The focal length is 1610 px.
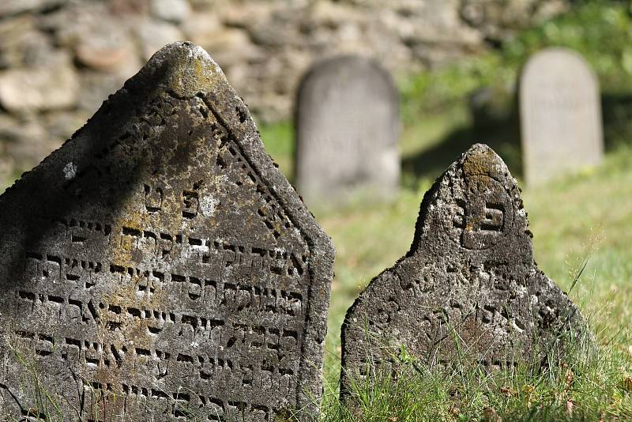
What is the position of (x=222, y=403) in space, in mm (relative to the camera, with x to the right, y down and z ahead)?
(-319, 656, 5473)

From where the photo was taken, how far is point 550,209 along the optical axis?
13961 mm

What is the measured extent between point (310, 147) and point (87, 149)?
12.7 m

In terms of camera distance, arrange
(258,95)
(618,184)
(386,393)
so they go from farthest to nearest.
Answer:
(258,95) → (618,184) → (386,393)

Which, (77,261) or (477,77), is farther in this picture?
(477,77)

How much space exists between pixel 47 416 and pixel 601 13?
824 inches

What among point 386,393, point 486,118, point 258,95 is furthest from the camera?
point 258,95

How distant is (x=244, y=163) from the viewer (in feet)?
17.7

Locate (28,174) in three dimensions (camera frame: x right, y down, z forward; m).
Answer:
(-0.98, -0.13, 5.46)

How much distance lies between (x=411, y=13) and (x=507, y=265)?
21158 mm

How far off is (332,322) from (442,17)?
738 inches

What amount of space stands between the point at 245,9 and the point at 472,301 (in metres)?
19.2

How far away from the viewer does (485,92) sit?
71.2 ft

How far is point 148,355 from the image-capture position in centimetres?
549

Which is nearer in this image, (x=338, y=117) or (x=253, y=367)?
(x=253, y=367)

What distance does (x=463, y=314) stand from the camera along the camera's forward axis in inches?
220

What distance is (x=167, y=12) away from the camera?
22.9m

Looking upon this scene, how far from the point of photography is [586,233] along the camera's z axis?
12.0 metres

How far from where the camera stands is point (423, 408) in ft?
16.5

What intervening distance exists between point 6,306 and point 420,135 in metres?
18.0

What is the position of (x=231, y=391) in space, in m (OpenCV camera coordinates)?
(-0.29, 0.61, 5.45)

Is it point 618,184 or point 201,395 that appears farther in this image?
point 618,184

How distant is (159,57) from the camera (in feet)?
17.8
